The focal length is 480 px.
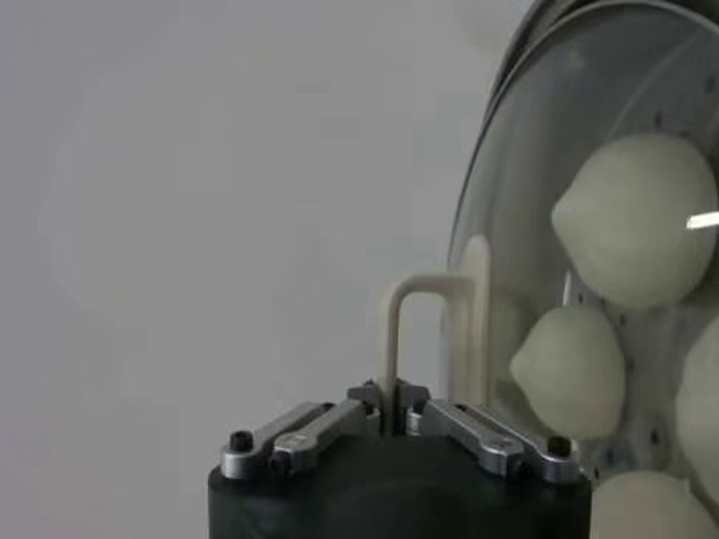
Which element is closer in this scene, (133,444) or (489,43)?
(133,444)

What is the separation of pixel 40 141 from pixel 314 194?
28.3cm

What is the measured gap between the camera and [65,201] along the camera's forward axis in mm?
484

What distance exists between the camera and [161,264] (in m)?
0.479

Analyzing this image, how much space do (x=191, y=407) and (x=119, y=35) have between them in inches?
15.42

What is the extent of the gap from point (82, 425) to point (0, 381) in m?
0.090

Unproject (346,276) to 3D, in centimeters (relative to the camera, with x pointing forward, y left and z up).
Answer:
(48.2, 1.3, -0.7)

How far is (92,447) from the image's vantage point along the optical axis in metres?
0.454

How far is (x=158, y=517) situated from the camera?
447 millimetres

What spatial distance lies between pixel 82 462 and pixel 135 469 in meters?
0.050

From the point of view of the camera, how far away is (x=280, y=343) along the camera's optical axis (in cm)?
47.2

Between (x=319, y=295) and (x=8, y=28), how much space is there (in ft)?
1.409

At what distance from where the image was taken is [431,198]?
19.52 inches

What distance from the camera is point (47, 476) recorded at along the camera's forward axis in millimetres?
449

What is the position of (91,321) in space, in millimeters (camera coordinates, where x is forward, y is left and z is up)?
(470, 260, -51)

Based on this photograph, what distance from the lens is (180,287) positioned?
47.6cm

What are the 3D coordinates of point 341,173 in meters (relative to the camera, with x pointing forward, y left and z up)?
(0.496, 0.018, 0.098)

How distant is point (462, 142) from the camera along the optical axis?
1.657 ft

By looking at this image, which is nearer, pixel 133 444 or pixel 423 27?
pixel 133 444

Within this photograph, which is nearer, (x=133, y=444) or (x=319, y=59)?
(x=133, y=444)

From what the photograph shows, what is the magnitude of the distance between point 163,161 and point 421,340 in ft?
1.043
